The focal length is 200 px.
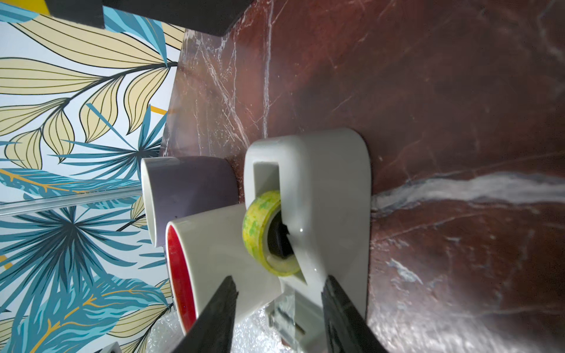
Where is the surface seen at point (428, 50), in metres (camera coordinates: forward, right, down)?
(0.085, 0.065, -0.049)

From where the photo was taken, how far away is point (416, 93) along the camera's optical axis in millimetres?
89

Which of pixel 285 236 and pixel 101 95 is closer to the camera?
pixel 285 236

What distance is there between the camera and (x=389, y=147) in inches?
3.96

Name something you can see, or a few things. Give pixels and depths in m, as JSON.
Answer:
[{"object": "tape dispenser", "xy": [330, 183], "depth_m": 0.090}]

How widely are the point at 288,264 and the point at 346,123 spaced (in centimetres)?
8.0

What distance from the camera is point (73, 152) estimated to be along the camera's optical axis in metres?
0.528

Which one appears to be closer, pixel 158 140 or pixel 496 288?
pixel 496 288

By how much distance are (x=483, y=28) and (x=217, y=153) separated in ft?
0.830

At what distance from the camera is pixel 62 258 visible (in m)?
0.676

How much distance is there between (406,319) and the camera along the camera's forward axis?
10.3 centimetres

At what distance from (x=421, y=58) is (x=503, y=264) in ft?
0.272

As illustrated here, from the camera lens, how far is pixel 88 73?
35.4cm

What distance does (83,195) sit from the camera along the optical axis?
74.6cm

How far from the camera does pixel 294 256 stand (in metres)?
0.102

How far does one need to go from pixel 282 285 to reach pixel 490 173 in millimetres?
123

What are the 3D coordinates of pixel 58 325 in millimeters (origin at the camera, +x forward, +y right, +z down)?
(621, -688, 445)

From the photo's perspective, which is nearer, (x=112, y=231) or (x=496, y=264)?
(x=496, y=264)
